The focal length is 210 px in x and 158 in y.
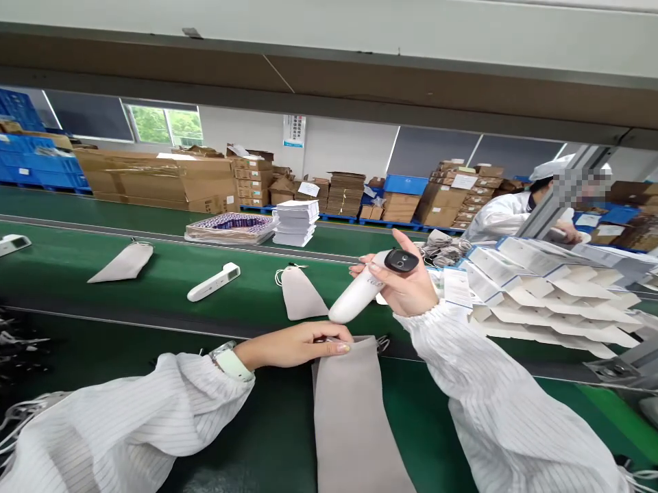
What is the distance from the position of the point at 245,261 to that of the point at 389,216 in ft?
9.882

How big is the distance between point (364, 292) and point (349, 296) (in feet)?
0.067

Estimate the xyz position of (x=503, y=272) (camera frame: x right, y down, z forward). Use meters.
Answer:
(0.376, 0.075, 0.453)

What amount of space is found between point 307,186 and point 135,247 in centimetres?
279.6

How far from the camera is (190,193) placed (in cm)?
102.4

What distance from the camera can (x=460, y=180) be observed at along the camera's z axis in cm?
282.8

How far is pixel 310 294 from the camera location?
0.442m

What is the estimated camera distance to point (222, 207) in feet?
4.294

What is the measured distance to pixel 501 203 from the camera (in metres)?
0.921

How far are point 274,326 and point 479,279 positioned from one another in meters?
0.470

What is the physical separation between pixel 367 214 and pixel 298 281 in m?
3.078

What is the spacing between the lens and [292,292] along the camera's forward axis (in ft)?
1.460

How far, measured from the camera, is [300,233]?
2.273ft

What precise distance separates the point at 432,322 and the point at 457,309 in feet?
0.110

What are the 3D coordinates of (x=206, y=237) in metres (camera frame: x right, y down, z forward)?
(-0.386, -0.039, 0.678)

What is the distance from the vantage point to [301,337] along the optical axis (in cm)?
24.3

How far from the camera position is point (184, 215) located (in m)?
1.119

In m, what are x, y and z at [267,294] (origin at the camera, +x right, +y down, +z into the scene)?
(-0.131, 0.135, 0.454)
